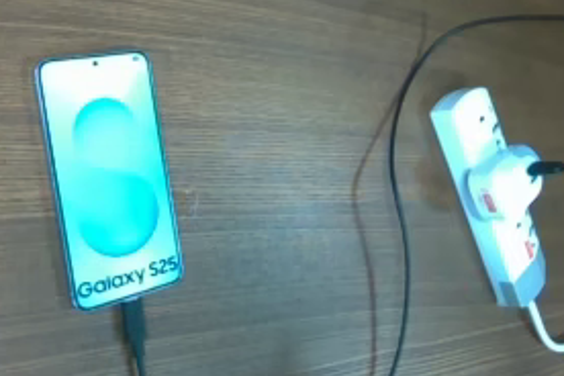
Question: If the image were mirrored left to right before planning, on which side, right or left, would the white plug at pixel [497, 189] appear?
Answer: left

Question: If this photo were mirrored horizontally, would the white plug appear to the right or left of the phone?
Answer: left

